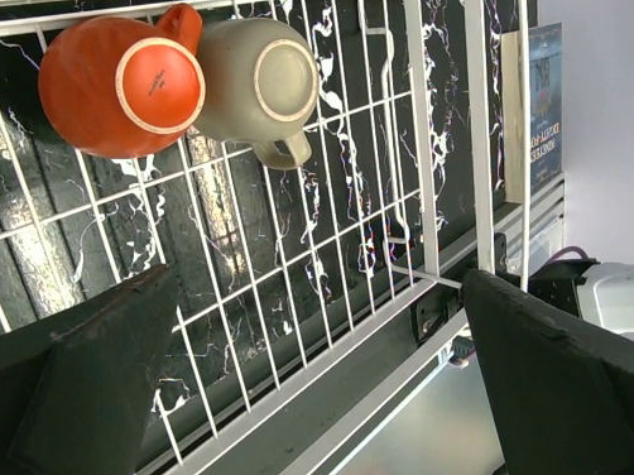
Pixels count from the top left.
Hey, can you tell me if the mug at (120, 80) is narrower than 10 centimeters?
Yes.

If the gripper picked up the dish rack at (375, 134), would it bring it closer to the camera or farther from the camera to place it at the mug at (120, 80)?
closer

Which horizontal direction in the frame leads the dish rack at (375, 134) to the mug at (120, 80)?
left

